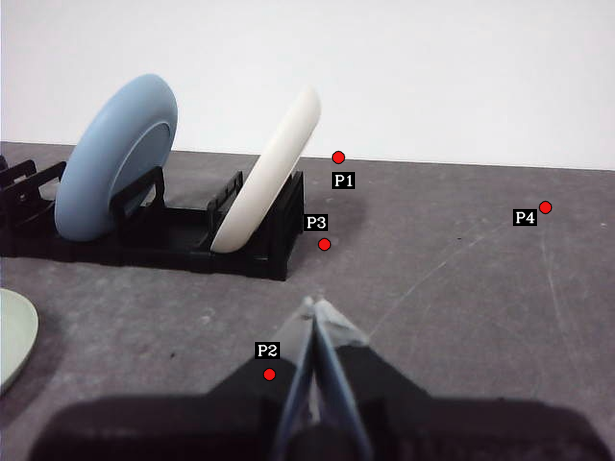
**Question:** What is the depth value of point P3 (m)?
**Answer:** 0.506 metres

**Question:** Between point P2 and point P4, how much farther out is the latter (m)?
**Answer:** 0.506 metres

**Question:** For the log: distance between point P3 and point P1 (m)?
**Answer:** 0.328 metres

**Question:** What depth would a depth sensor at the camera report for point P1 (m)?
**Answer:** 0.795 metres

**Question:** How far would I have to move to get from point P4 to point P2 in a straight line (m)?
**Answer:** 0.602 metres

